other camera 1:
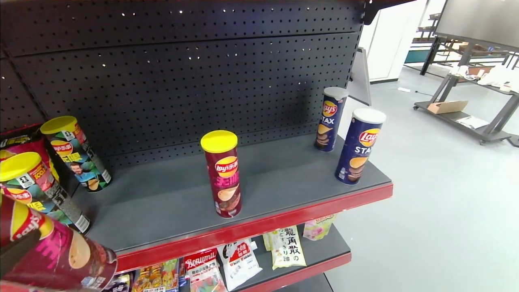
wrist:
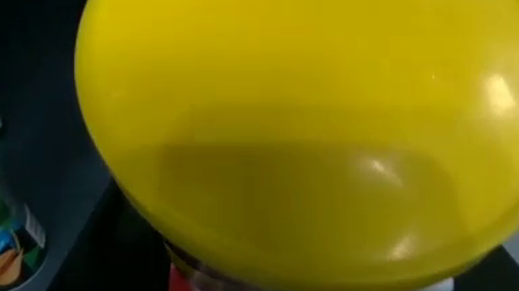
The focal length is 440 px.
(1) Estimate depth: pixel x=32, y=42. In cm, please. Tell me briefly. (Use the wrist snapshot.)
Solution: Approximately 47 cm.
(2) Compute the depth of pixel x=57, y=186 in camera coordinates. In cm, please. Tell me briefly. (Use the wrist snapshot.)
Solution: I'd estimate 39 cm.
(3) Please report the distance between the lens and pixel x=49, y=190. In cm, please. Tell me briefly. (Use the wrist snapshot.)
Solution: The depth is 39 cm.
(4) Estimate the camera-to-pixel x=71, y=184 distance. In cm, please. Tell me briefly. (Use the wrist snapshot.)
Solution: About 40 cm from the camera.
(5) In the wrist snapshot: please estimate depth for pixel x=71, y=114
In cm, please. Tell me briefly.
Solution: That's 45 cm.
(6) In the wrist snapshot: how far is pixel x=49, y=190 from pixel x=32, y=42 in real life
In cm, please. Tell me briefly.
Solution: Looks like 19 cm.
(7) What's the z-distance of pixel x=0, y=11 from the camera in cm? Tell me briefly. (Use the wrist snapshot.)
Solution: Close to 44 cm.
